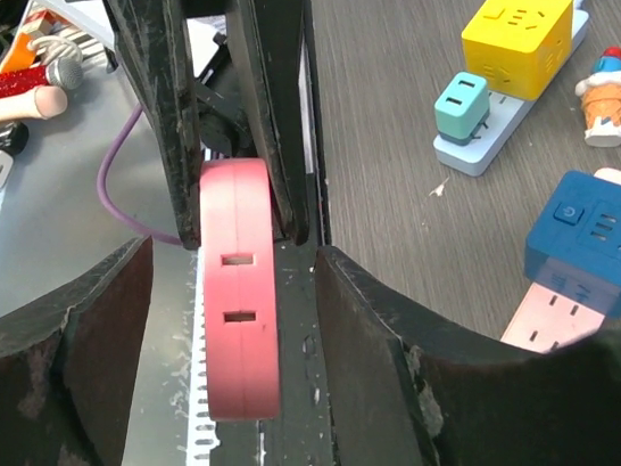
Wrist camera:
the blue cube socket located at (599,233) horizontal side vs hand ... Right
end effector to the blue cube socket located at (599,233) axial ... 8.0 cm
